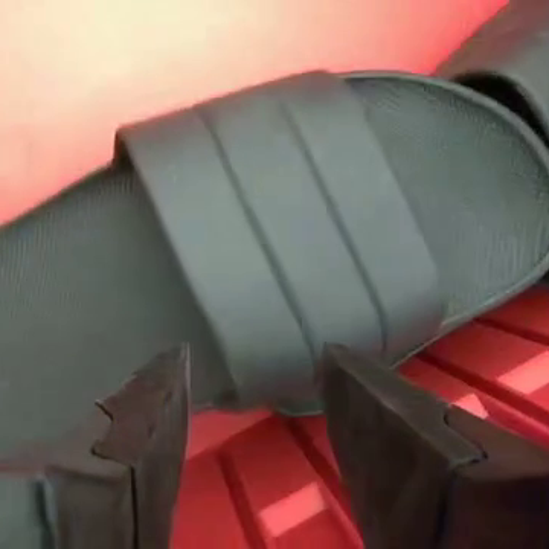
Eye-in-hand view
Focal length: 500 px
Projected onto the approach axis, the distance from the fingertips to the wide strap @ (287, 218) comes to 34 mm.
Aiming the end effector at the wide strap @ (287, 218) requires, in the camera image, a move up.
To bring the tool in line with the wide strap @ (287, 218), nudge it right.
